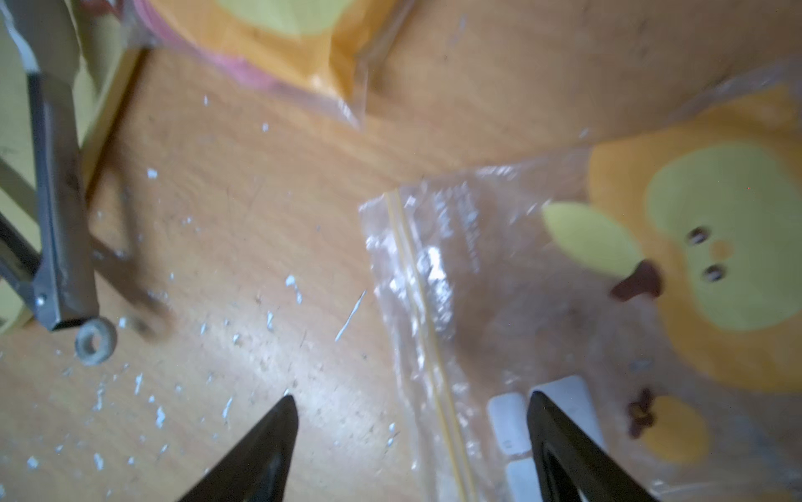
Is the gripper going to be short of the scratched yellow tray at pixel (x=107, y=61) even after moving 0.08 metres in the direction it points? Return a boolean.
True
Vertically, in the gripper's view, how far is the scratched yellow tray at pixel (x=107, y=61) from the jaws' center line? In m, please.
Target offset 0.108 metres up.
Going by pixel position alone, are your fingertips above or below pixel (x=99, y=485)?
In the picture, the fingertips are above pixel (x=99, y=485).
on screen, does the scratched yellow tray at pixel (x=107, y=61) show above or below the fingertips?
The scratched yellow tray at pixel (x=107, y=61) appears above the fingertips in the frame.
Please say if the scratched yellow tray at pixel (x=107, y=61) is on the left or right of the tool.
From what I can see, left.
